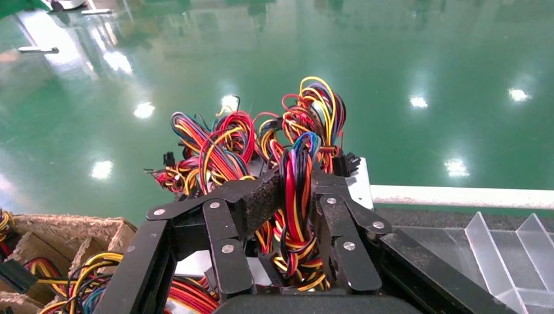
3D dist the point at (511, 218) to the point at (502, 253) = 6.7 cm
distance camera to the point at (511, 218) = 43.6 cm
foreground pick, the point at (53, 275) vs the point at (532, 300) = the point at (532, 300)
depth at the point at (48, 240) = 42.9 cm
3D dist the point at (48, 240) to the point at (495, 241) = 67.1 cm
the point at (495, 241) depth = 41.6 cm
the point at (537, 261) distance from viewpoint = 38.6 cm
